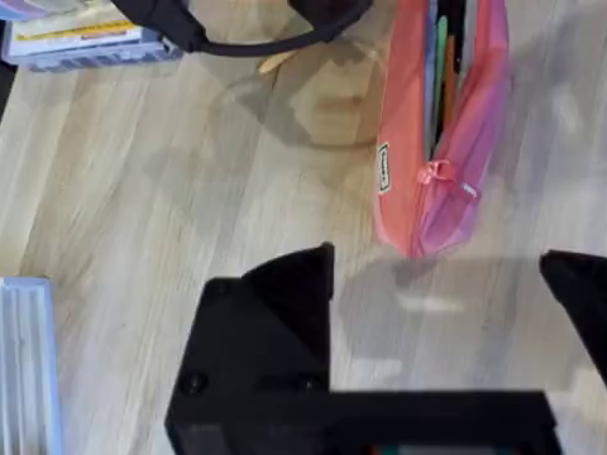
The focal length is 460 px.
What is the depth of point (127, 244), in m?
0.451
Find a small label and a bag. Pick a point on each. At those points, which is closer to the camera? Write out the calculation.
Small label: at (383, 177), depth ≈ 34.8 cm
Bag: at (429, 190), depth ≈ 30.5 cm
Comparison: 30.5 < 34.8
Closer to the camera: bag
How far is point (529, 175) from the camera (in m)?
0.369
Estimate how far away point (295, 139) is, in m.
0.424
